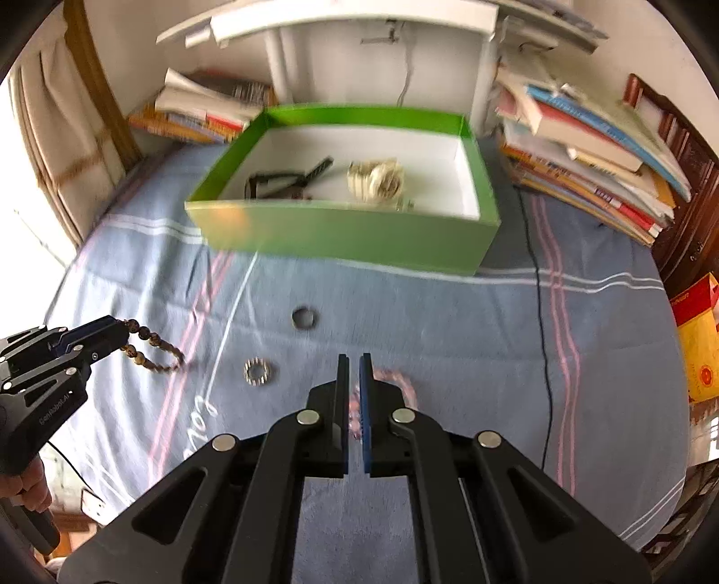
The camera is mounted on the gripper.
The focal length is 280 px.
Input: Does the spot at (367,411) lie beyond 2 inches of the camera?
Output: yep
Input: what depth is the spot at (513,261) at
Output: 9.8 inches
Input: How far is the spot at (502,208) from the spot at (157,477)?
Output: 17.9 inches
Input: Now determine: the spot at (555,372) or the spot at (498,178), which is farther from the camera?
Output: the spot at (498,178)
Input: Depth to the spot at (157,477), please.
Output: 6.1 inches
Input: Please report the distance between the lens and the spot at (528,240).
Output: 10.3 inches
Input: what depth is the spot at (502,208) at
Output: 11.2 inches
